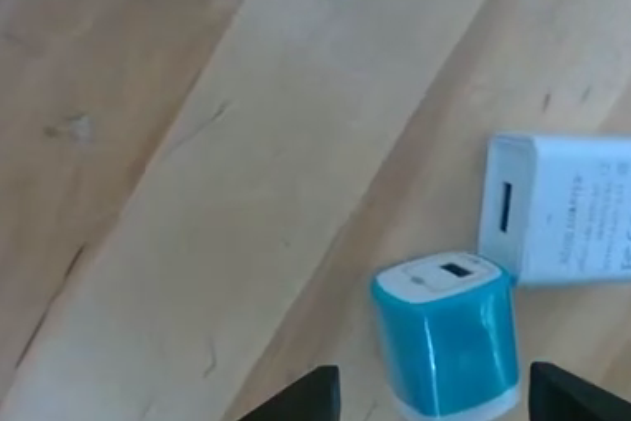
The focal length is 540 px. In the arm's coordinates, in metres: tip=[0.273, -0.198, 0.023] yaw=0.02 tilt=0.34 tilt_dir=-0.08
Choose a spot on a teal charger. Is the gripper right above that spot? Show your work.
Teal charger: pixel (450, 339)
Going straight down, the gripper lands at: (422, 366)
Offset right in the picture ≈ 0.005 m
Offset up in the picture ≈ 0.006 m
Picture right, in the arm's axes = (cos(yaw), sin(yaw)) = (cos(0.02), sin(0.02)) = (1.000, 0.020)
Picture up, in the arm's axes = (-sin(yaw), cos(yaw)) = (-0.020, 1.000)
Move = offset right × picture right + offset up × picture up = 0.005 × (1.000, 0.020) + 0.006 × (-0.020, 1.000) = (0.005, 0.006) m
New position = tip + move = (0.273, -0.198) + (0.005, 0.006) = (0.278, -0.192) m
Distance to move = √(0.005² + 0.006²) = 0.008 m
Lined up (within 0.02 m)? 0.008 < 0.02, so yes
